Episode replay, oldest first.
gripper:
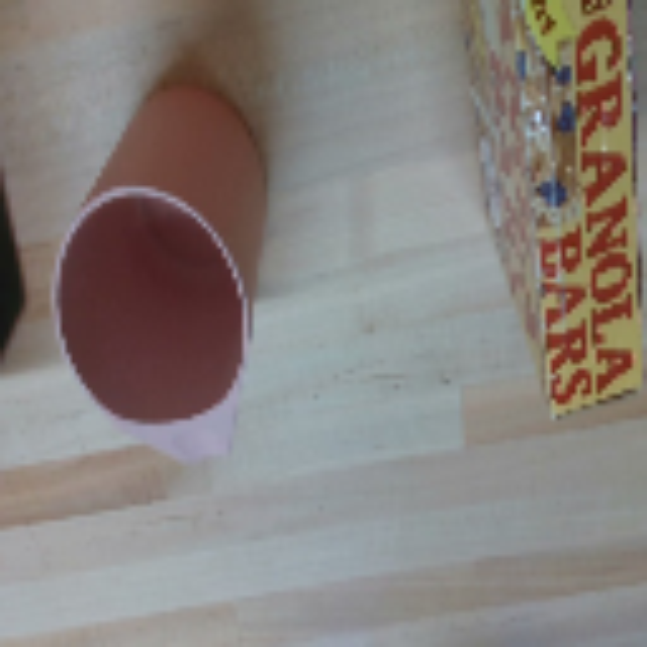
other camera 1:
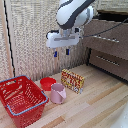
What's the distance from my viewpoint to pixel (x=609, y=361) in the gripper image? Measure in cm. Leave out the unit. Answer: 23.6
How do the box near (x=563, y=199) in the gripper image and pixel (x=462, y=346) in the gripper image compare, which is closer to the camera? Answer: box near (x=563, y=199) in the gripper image
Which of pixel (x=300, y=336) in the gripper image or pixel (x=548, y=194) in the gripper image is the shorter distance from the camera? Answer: pixel (x=548, y=194) in the gripper image
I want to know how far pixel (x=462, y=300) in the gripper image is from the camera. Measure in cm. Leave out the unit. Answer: 36.7
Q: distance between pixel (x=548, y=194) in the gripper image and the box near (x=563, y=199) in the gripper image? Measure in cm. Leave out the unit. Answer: 0.5
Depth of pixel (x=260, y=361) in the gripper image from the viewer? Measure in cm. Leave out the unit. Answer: 37.9
